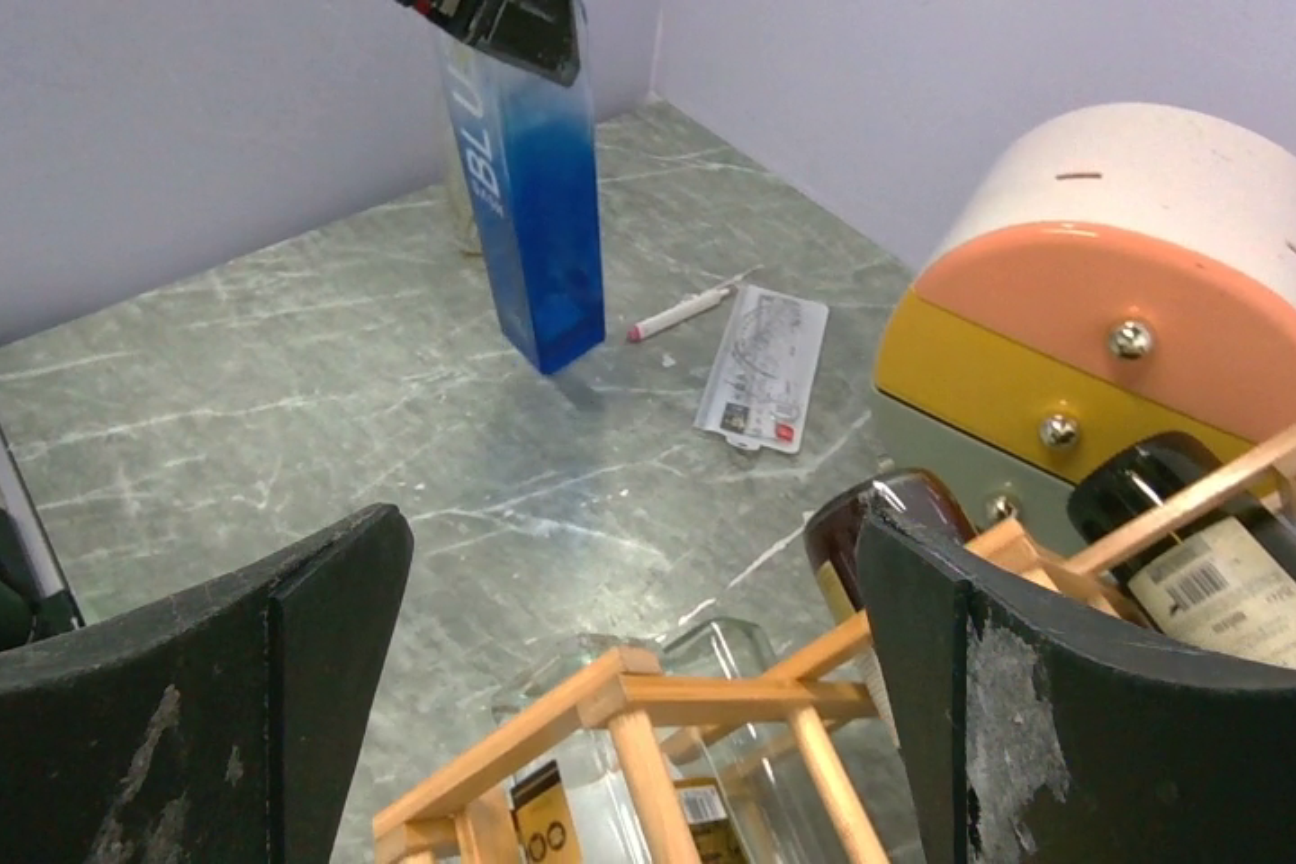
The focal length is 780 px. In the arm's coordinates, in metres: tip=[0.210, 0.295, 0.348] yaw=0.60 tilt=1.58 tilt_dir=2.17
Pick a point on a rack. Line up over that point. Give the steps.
Rack: at (618, 697)
Where the gripper would land: (613, 726)
Gap right in the image: about 0.001 m
Gap up in the image: about 0.005 m
Image right, in the arm's axes = (cos(yaw), sin(yaw)) = (cos(0.60), sin(0.60)) = (0.825, 0.565)
Image up, in the arm's axes = (-sin(yaw), cos(yaw)) = (-0.565, 0.825)
Move = gap right * image right + gap up * image up = 0.001 * (0.825, 0.565) + 0.005 * (-0.565, 0.825) = (-0.002, 0.005) m
Target = tip + move = (0.210, 0.295) + (-0.002, 0.005) = (0.208, 0.300) m
Distance to move = sqrt((-0.002)^2 + 0.005^2) = 0.005 m
Lined up before moving (within 0.02 m)? 0.005 < 0.02, so yes
